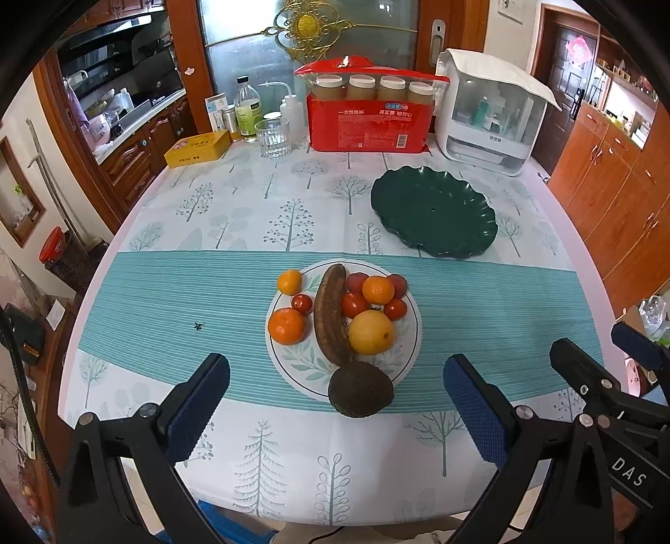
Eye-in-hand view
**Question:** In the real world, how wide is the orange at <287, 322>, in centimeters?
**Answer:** About 4 centimeters.

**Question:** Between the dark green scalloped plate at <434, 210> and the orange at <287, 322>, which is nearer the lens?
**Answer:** The orange.

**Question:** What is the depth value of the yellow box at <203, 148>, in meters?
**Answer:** About 0.55 meters.

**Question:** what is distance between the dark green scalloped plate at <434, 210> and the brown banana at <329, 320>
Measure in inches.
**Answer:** About 12 inches.

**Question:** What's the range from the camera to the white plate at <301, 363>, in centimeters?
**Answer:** About 30 centimeters.

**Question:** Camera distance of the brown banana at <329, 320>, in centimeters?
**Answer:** About 30 centimeters.

